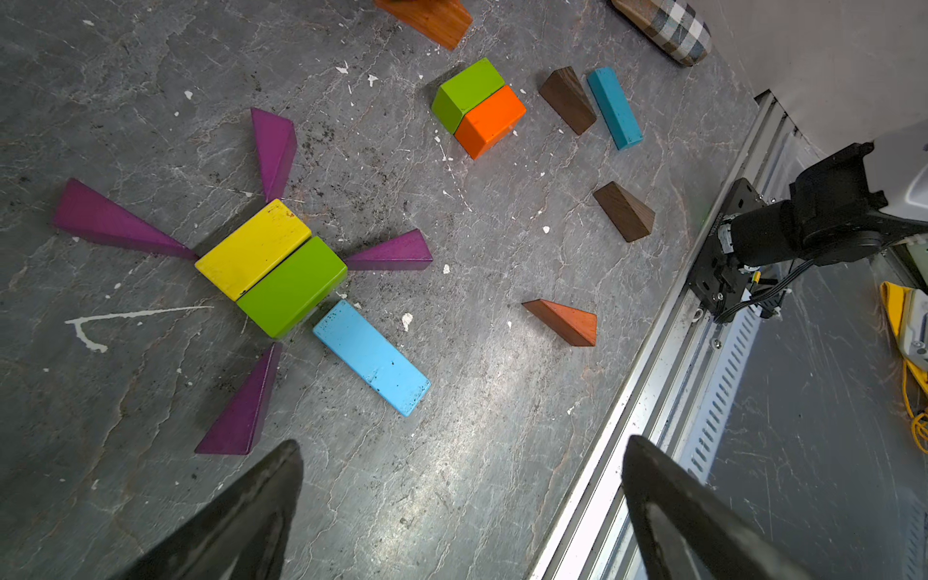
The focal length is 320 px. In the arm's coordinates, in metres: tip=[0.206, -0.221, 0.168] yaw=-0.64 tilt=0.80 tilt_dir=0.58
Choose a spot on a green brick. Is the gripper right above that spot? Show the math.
Green brick: pixel (291, 286)
Going straight down, the gripper lands at: (393, 410)
Offset right in the image ~ -0.070 m
Offset up in the image ~ 0.072 m
Image right, in the arm's axes = (cos(yaw), sin(yaw)) = (cos(-0.64), sin(-0.64)) = (0.802, -0.597)
Image up, in the arm's axes = (-sin(yaw), cos(yaw)) = (0.597, 0.802)
Move = offset right * image right + offset up * image up = -0.070 * (0.802, -0.597) + 0.072 * (0.597, 0.802) = (-0.013, 0.100) m
Target = tip + move = (0.206, -0.221) + (-0.013, 0.100) = (0.193, -0.121) m
Length of the move = sqrt((-0.013)**2 + 0.100**2) = 0.101 m
Lined up (within 0.02 m)? 0.101 >= 0.02, so no
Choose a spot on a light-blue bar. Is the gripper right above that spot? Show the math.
Light-blue bar: pixel (371, 356)
Going straight down, the gripper lands at: (393, 410)
Offset right in the image ~ -0.017 m
Offset up in the image ~ 0.033 m
Image right, in the arm's axes = (cos(yaw), sin(yaw)) = (cos(-0.64), sin(-0.64)) = (0.802, -0.597)
Image up, in the arm's axes = (-sin(yaw), cos(yaw)) = (0.597, 0.802)
Move = offset right * image right + offset up * image up = -0.017 * (0.802, -0.597) + 0.033 * (0.597, 0.802) = (0.006, 0.037) m
Target = tip + move = (0.206, -0.221) + (0.006, 0.037) = (0.212, -0.184) m
Length of the move = sqrt(0.006**2 + 0.037**2) = 0.037 m
Lined up (within 0.02 m)? 0.037 >= 0.02, so no
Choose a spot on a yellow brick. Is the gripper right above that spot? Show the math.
Yellow brick: pixel (254, 248)
Going straight down, the gripper lands at: (393, 410)
Offset right in the image ~ -0.092 m
Offset up in the image ~ 0.092 m
Image right, in the arm's axes = (cos(yaw), sin(yaw)) = (cos(-0.64), sin(-0.64)) = (0.802, -0.597)
Image up, in the arm's axes = (-sin(yaw), cos(yaw)) = (0.597, 0.802)
Move = offset right * image right + offset up * image up = -0.092 * (0.802, -0.597) + 0.092 * (0.597, 0.802) = (-0.019, 0.129) m
Target = tip + move = (0.206, -0.221) + (-0.019, 0.129) = (0.187, -0.092) m
Length of the move = sqrt((-0.019)**2 + 0.129**2) = 0.130 m
Lined up (within 0.02 m)? 0.130 >= 0.02, so no
